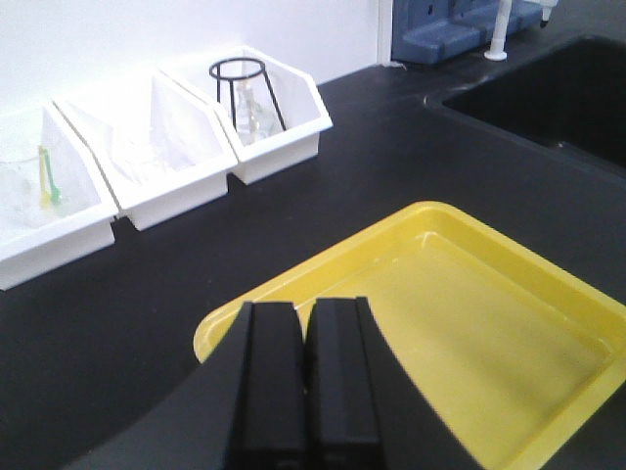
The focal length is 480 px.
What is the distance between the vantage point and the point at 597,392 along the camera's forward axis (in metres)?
0.367

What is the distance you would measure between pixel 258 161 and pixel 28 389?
37.1 cm

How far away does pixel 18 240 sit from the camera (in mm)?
503

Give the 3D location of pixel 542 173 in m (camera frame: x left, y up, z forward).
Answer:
(-0.322, 0.054, 0.658)

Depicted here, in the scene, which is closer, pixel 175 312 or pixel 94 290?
pixel 175 312

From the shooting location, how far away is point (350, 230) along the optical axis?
585 mm

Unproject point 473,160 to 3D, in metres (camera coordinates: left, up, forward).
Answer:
(-0.244, 0.077, 0.696)

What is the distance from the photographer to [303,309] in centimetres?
48.9

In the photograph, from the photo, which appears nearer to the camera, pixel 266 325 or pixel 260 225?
pixel 266 325

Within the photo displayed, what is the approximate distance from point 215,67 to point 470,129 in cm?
40.4

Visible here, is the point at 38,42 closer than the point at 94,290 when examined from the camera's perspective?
No

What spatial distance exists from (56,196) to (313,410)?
64.9cm

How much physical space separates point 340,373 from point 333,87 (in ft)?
2.889

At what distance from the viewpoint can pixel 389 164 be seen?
699 millimetres

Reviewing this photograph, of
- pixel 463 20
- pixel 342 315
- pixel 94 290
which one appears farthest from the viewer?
pixel 463 20

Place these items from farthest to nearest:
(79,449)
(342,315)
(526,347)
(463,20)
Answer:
(463,20)
(526,347)
(79,449)
(342,315)

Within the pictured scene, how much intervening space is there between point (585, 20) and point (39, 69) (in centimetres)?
114.9

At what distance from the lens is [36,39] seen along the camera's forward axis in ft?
2.056

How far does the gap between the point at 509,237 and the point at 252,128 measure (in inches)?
15.47

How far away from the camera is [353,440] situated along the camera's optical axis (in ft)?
0.241

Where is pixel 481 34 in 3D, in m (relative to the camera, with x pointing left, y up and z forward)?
(-0.362, 0.364, 0.992)

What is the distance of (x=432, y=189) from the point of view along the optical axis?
645mm

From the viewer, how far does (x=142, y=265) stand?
1.822 ft
